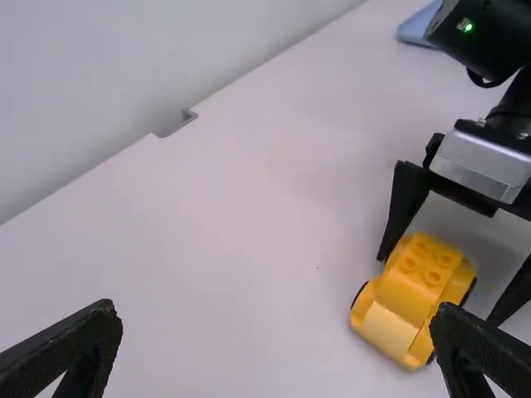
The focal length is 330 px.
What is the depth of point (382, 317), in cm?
21.6
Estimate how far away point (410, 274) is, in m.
0.210
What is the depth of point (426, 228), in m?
0.289
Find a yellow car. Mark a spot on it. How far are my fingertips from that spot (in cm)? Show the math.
Where the fingertips would meet: pixel (274, 319), depth ≈ 9.5 cm
Yellow car: pixel (411, 295), depth ≈ 20.6 cm
Ahead = object depth - fingertip depth = 20.6 - 9.5 = 11.1 cm
Right of the fingertips ≈ 8.8 cm
Down from the fingertips ≈ 2.5 cm
Distance = √(ahead² + right² + down²) = √(11.1² + 8.8² + 2.5²) = 14.4 cm
